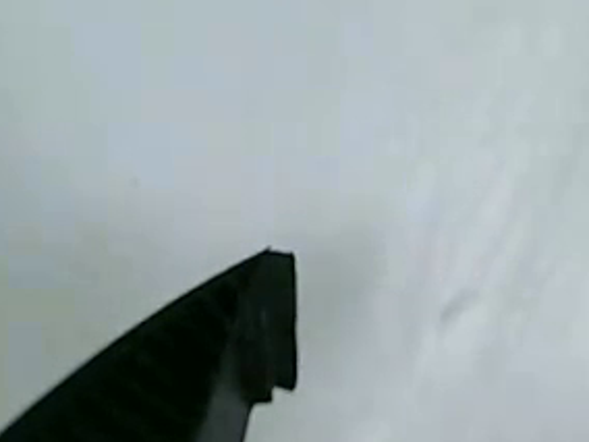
**Question:** Which has the larger depth value, the surface at (x=424, y=308) or the surface at (x=334, y=28)?
**Answer:** the surface at (x=334, y=28)

**Question:** Estimate how far from the lens the surface at (x=98, y=333) is.
**Answer:** 0.211 m

**Question:** Tell me the distance between the camera and the surface at (x=104, y=169).
**Answer:** 0.233 m

**Question:** How far is the surface at (x=98, y=333) located from the surface at (x=424, y=308)?
**Answer:** 0.072 m

**Question:** Distance of the surface at (x=446, y=370) from the lens?
**Answer:** 0.204 m

**Question:** How far into the scene is the surface at (x=283, y=198), counting from the camera?
**Answer:** 0.227 m

